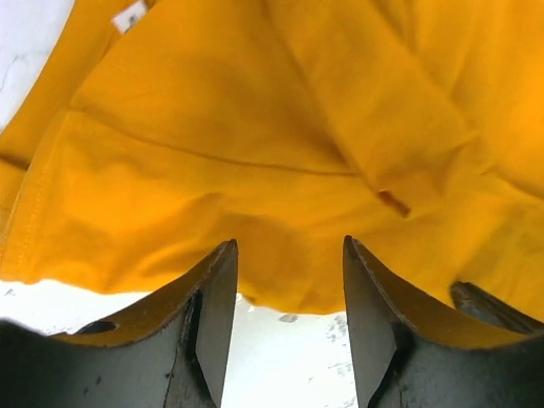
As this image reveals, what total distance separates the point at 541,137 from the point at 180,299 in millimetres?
233

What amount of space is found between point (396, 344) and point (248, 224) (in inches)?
5.38

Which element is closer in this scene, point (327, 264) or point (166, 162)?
point (166, 162)

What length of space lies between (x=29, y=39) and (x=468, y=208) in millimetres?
234

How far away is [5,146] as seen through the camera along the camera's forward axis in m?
0.178

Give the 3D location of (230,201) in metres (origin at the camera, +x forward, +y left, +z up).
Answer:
(0.193, 0.019, 0.001)

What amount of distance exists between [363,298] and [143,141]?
0.117 m

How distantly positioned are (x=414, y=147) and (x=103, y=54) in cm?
13.9

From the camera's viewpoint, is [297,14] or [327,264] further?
[327,264]

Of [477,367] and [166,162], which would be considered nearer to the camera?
[477,367]

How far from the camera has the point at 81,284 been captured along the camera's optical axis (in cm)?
19.9

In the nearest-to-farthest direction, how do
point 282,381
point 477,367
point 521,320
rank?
1. point 477,367
2. point 521,320
3. point 282,381

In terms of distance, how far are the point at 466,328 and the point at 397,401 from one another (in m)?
0.018

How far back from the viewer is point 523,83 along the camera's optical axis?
215mm

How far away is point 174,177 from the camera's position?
18.4 centimetres

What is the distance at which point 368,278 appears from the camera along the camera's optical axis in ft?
0.338

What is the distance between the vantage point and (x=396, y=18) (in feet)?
0.542

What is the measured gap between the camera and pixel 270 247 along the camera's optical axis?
0.212 metres

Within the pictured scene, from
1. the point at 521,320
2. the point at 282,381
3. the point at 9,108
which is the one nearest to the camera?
the point at 9,108

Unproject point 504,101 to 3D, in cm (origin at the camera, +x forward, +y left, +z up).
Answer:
(21.7, -12.7, 5.6)

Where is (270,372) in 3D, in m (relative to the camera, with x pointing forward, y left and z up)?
(0.260, 0.000, -0.106)

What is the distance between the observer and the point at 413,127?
182 mm

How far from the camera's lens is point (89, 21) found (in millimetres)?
165
